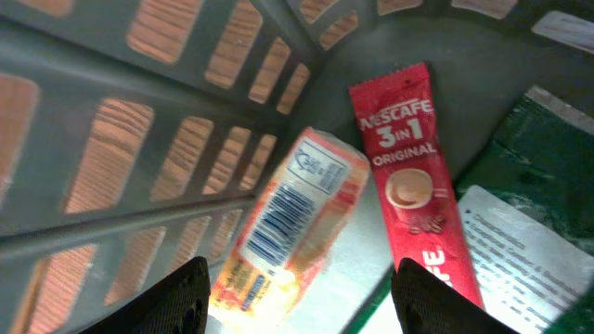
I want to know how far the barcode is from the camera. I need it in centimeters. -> Approx. 10.2 cm
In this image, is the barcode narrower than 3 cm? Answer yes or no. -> Yes
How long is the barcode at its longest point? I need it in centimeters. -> Approx. 2.6 cm
